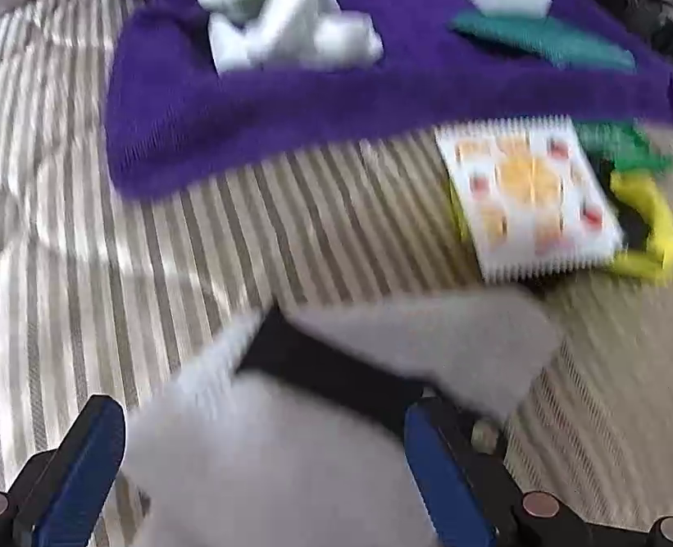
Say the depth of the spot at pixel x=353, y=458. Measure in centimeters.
14.9 cm.
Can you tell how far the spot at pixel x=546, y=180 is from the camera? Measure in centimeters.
18.4 cm.
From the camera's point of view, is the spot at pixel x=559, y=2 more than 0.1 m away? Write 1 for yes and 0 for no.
1
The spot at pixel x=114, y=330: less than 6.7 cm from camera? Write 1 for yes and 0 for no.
0
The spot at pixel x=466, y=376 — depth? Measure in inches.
6.8 in.
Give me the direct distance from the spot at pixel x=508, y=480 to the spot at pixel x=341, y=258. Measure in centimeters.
12.0 cm.
